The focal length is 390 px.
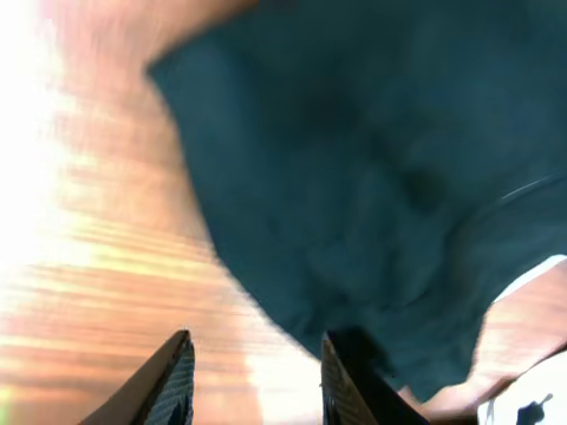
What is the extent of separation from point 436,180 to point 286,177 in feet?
0.29

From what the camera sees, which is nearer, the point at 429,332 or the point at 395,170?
the point at 395,170

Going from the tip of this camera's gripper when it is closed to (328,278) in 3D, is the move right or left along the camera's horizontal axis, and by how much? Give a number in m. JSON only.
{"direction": "right", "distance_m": 0.034}

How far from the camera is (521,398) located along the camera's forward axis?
528 mm

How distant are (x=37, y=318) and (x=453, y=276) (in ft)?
0.85

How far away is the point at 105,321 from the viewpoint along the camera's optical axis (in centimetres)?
21.5

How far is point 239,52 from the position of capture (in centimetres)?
15.2

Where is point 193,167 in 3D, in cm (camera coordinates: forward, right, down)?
(17.5, -4.2, -2.1)

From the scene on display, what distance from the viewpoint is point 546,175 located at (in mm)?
245

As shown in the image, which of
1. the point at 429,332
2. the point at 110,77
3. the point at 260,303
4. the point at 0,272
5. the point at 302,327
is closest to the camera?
the point at 110,77

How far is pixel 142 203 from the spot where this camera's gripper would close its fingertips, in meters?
0.11

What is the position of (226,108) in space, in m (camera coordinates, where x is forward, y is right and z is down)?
(0.163, -0.025, -0.045)

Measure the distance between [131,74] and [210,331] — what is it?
6.68 inches

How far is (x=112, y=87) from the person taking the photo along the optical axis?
0.470ft

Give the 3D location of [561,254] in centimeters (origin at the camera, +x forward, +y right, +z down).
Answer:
(31.0, 21.7, 3.3)

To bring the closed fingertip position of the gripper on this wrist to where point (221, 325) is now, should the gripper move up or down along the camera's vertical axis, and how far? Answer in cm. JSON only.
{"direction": "down", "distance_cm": 4.0}

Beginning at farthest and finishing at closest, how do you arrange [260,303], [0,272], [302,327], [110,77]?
[302,327], [260,303], [0,272], [110,77]

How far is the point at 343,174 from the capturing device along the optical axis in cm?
19.9

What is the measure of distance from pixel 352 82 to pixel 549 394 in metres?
0.58

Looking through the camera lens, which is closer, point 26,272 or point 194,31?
point 194,31

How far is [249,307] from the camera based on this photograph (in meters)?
0.25

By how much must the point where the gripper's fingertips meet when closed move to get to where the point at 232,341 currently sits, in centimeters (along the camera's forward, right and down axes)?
(17.1, -2.9, 5.6)

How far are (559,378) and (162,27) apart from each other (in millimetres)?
634

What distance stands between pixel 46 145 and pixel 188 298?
0.382 ft

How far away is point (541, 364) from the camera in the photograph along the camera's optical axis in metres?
0.51

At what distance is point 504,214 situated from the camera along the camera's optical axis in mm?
253

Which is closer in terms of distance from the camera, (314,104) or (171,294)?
(314,104)
